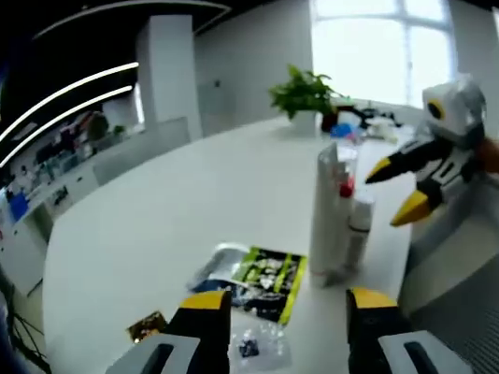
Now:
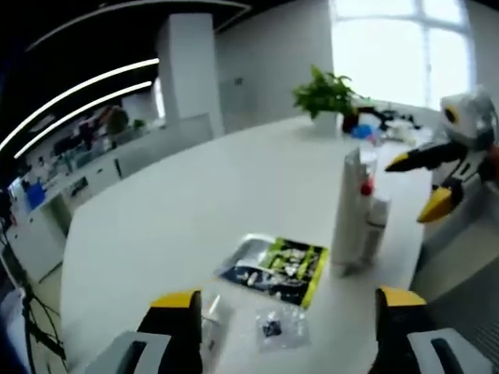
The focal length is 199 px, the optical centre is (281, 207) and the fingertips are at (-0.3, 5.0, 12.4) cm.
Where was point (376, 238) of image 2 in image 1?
[359, 244]
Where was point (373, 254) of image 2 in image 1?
[357, 261]
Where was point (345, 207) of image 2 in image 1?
[321, 208]
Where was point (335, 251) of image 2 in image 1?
[313, 259]
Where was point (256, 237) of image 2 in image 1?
[229, 247]
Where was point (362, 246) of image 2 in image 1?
[344, 253]
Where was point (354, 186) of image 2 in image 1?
[331, 186]
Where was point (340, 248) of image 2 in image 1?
[319, 255]
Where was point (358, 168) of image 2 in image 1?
[335, 167]
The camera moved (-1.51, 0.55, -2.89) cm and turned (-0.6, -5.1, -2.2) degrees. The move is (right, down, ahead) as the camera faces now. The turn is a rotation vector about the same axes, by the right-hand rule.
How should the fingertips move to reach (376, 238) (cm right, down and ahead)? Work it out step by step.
Same point in image 1: (359, 244)
Lens distortion: too large to triangulate
Depth ≈ 25.3 cm
Right of the camera ≈ 13.1 cm
Down from the camera ≈ 4.4 cm
Offset = (right, down, depth) - fingertips = (13.1, 4.4, 25.3) - (-0.3, 5.0, 12.4) = (13.4, -0.6, 12.9) cm
If I closed now, would that point be between the fingertips? no
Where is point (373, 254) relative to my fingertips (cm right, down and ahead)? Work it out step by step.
Same point in image 1: (357, 261)
Lens distortion: large, but it has little effect on this depth
With the camera's turn undone = (357, 261) rotated by (0.6, 5.1, 2.2) degrees = (376, 264)
Disparity in y = 264 - 254 = 10 px
Pixels from centre = 264 - 207 = 57 px
Depth = (focal length × move down - pixels from centre × move ahead) / disparity = (199 × 0.55 - 57 × (-2.89)) / 10 = (109.45 - (-164.73)) / 10 = 274.18 / 10 = 27.4 cm
Right of the camera ≈ 13.9 cm
Down from the camera ≈ 7.3 cm
Offset = (right, down, depth) - fingertips = (13.9, 7.3, 27.4) - (-0.3, 5.0, 12.4) = (14.2, 2.3, 15.0) cm
If I closed now, would that point be between the fingertips? no
